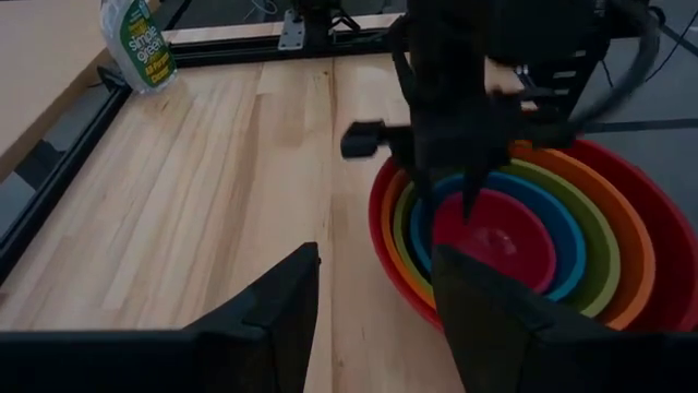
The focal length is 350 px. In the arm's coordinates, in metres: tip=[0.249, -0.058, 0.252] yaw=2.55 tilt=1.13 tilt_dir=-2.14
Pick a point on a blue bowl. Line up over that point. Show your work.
Blue bowl: at (553, 214)
Going straight down, the gripper lands: below the image
Error right in the image ≈ 0.184 m
Error up in the image ≈ 0.173 m
Image right, in the arm's axes = (cos(yaw), sin(yaw)) = (cos(2.55), sin(2.55)) = (-0.830, 0.558)
Image up, in the arm's axes = (-sin(yaw), cos(yaw)) = (-0.558, -0.830)
Move = error right × image right + error up × image up = 0.184 × (-0.830, 0.558) + 0.173 × (-0.558, -0.830) = (-0.249, -0.041) m
Target = tip + move = (0.249, -0.058) + (-0.249, -0.041) = (0.000, -0.099) m
Distance to move = √((-0.249)² + (-0.041)²) = 0.252 m
Lined up before moving (within 0.02 m)? 0.252 ≥ 0.02, so no
